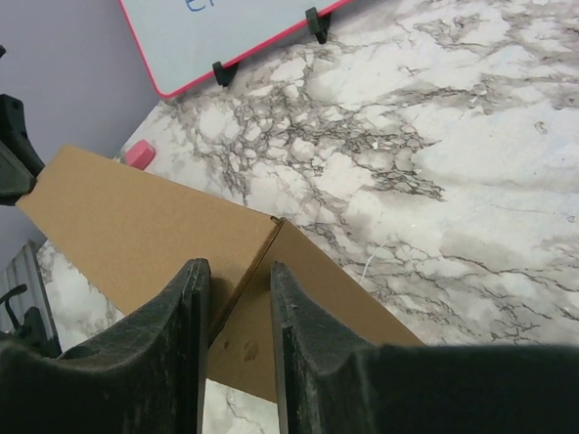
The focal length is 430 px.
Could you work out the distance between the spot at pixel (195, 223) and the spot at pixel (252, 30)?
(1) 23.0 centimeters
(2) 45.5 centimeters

(2) 45.5 centimeters

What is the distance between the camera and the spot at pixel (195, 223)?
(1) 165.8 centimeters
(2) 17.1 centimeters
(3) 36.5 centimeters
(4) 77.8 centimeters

(2) 17.1 centimeters

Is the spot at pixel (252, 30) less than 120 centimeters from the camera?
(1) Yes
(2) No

(1) Yes

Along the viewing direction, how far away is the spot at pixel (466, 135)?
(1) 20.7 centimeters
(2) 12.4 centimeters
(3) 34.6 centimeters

(3) 34.6 centimeters

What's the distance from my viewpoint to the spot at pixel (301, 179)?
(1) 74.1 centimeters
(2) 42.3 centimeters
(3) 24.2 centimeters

(2) 42.3 centimeters

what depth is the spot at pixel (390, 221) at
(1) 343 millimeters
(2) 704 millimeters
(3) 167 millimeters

(1) 343 millimeters

